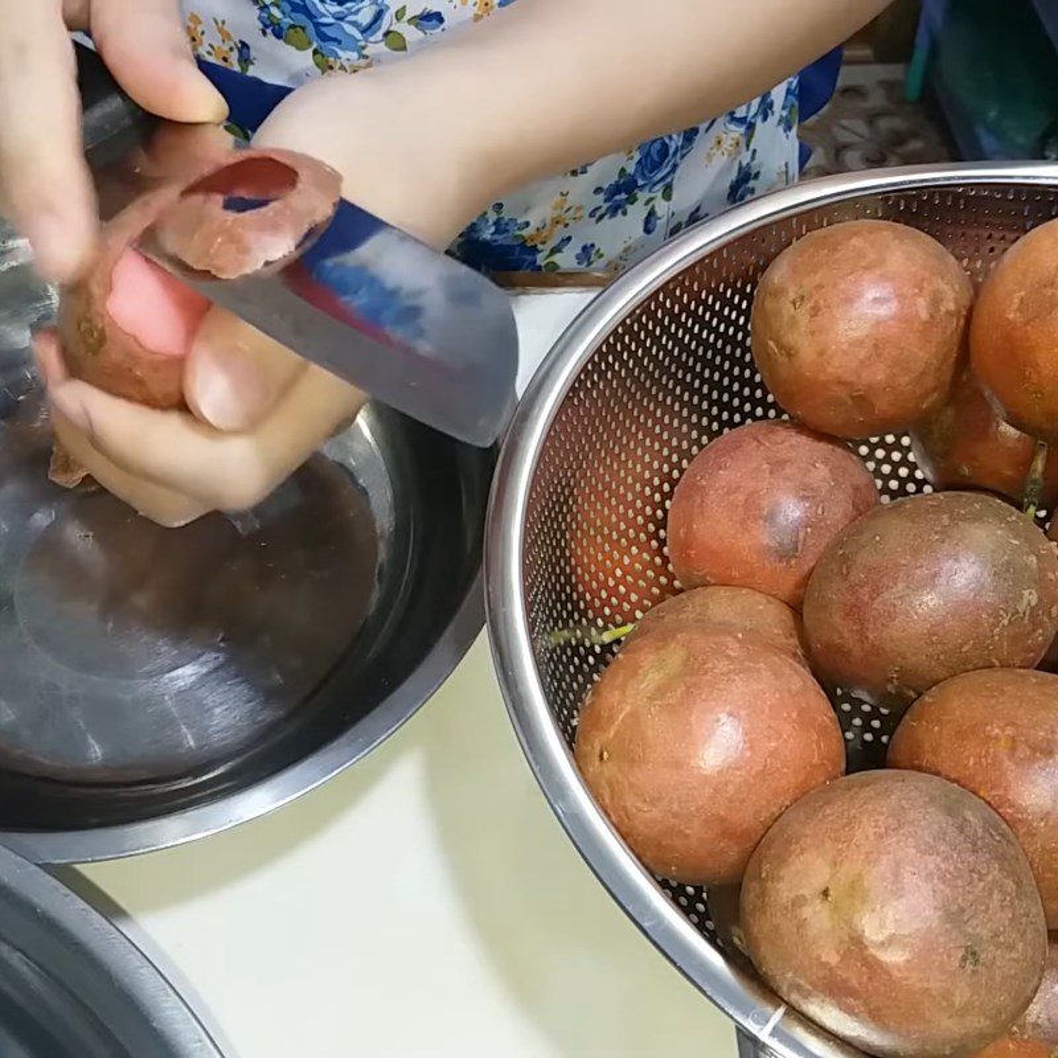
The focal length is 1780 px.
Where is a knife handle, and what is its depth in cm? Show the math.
Location: (107, 113)
Endpoints: (78, 41), (122, 156)
Size in the image = √((122 - 78)² + (156 - 41)²) = 123 px
Real size ≈ 4.2 cm
Distance from the camera = focal length · real size / size in the image = 1780 · 4.2 / 123 = 60.8 cm
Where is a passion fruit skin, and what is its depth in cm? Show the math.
Location: (702, 747)
Endpoints: (607, 813), (808, 673)
Size in the image = √((808 - 607)² + (813 - 673)²) = 245 px
Real size ≈ 6.4 cm
Distance from the camera = focal length · real size / size in the image = 1780 · 6.4 / 245 = 46.5 cm
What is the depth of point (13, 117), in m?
0.539
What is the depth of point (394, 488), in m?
0.620
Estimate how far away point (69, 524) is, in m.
0.603
